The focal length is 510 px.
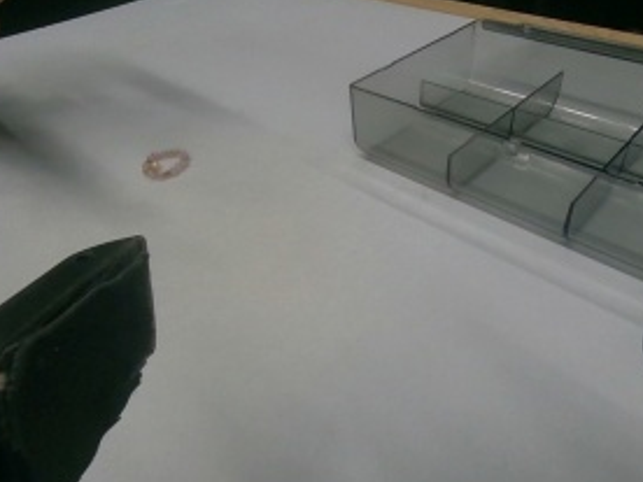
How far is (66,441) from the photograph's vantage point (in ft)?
0.205

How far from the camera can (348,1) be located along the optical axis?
507mm

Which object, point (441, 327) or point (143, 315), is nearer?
point (143, 315)

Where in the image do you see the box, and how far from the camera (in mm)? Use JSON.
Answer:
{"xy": [401, 133], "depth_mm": 247}

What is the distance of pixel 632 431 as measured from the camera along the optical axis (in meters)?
0.153

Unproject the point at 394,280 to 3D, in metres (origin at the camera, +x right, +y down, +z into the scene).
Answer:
(0.031, 0.016, 0.211)

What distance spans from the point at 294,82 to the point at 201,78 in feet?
0.246

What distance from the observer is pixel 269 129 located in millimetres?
319

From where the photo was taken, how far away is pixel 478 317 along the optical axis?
7.58 inches

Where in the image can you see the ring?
(166,164)

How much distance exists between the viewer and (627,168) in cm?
24.4

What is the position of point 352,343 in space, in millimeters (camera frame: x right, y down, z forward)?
(12, 38, 189)

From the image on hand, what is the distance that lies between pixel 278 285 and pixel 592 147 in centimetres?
18.6

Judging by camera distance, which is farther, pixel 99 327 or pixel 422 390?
pixel 422 390

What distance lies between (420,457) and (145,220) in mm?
175

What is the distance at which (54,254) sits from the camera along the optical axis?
24.4cm

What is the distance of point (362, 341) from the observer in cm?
19.0

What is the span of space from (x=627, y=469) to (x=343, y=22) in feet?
1.381

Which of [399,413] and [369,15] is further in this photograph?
[369,15]
